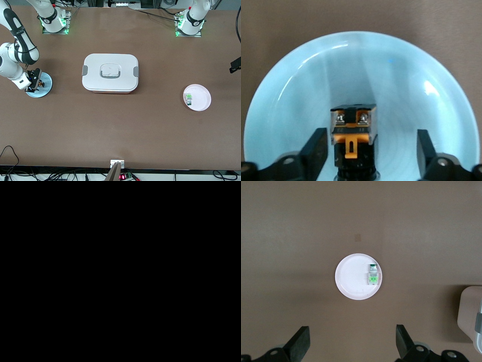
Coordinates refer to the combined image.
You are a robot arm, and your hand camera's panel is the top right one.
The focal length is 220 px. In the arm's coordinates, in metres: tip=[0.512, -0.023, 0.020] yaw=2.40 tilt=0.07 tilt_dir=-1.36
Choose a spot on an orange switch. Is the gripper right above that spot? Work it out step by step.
Orange switch: at (354, 138)
Where the gripper would land: (373, 139)
Error right in the picture ≈ -0.012 m
Error up in the picture ≈ 0.007 m
Picture right, in the arm's axes = (cos(yaw), sin(yaw)) = (cos(2.40), sin(2.40)) = (-0.737, 0.675)
Picture up, in the arm's axes = (-sin(yaw), cos(yaw)) = (-0.675, -0.737)
Move = error right × picture right + error up × picture up = -0.012 × (-0.737, 0.675) + 0.007 × (-0.675, -0.737) = (0.004, -0.013) m
Goal = tip + move = (0.512, -0.023) + (0.004, -0.013) = (0.516, -0.036) m
Length of the move = √(0.004² + (-0.013)²) = 0.014 m
Lined up (within 0.02 m)? 0.014 < 0.02, so yes
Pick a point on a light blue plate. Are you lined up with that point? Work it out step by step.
Light blue plate: at (393, 87)
Where the gripper would land: (373, 139)
Error right in the picture ≈ 0.014 m
Error up in the picture ≈ 0.036 m
Picture right, in the arm's axes = (cos(yaw), sin(yaw)) = (cos(2.40), sin(2.40)) = (-0.737, 0.675)
Picture up, in the arm's axes = (-sin(yaw), cos(yaw)) = (-0.675, -0.737)
Move = error right × picture right + error up × picture up = 0.014 × (-0.737, 0.675) + 0.036 × (-0.675, -0.737) = (-0.035, -0.017) m
Goal = tip + move = (0.512, -0.023) + (-0.035, -0.017) = (0.477, -0.040) m
Length of the move = √((-0.035)² + (-0.017)²) = 0.039 m
Lined up (within 0.02 m)? 0.039 ≥ 0.02, so no
